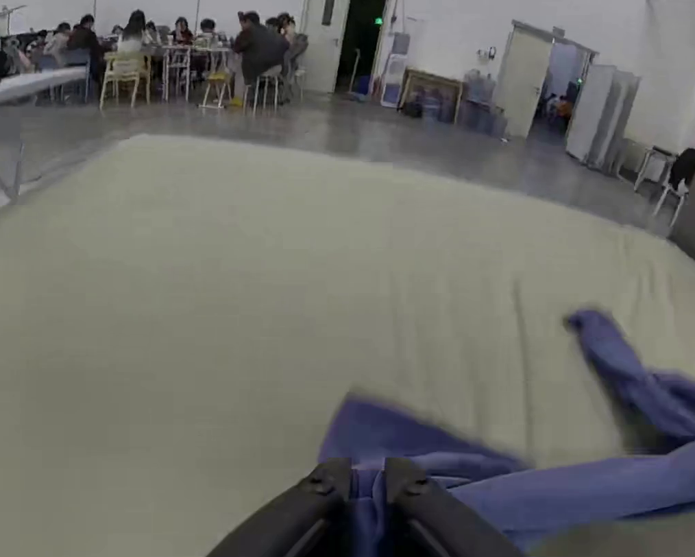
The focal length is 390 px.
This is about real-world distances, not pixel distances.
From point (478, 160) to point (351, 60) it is 371.5 centimetres.
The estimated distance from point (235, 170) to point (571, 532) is 96.9 centimetres.
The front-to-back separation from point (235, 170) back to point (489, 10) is 449.6 centimetres.
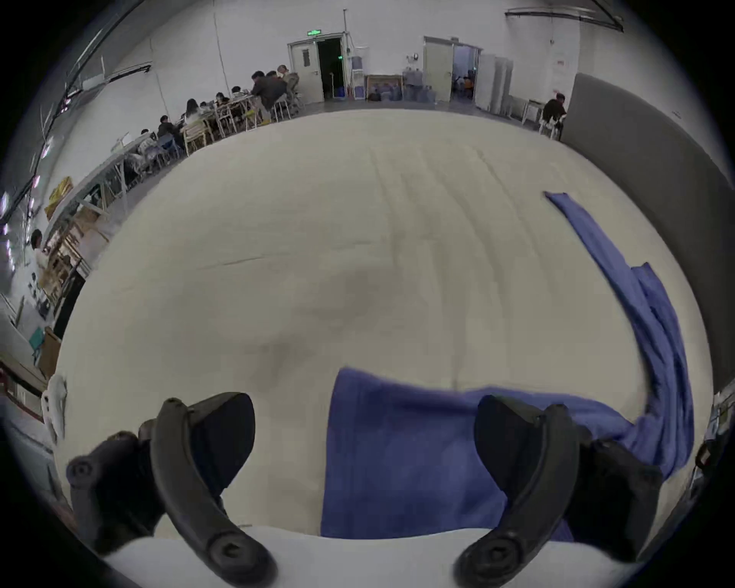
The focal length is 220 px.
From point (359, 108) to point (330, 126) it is 463.3 centimetres.
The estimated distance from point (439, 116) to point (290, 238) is 77.7 centimetres.
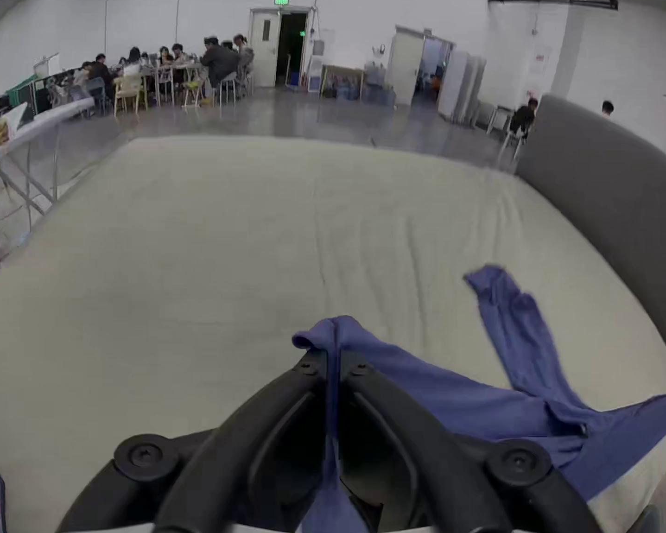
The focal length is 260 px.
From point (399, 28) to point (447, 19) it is 139.2 centimetres.
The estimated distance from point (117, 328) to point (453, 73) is 750.7 centimetres.
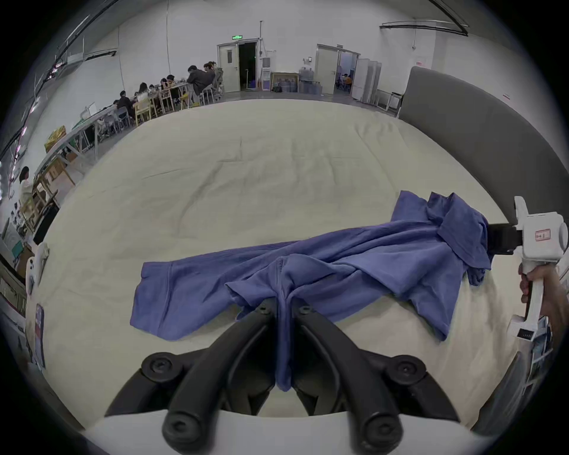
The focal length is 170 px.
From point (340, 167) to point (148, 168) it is 46.0 centimetres.
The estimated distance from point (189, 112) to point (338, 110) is 83.0 centimetres.
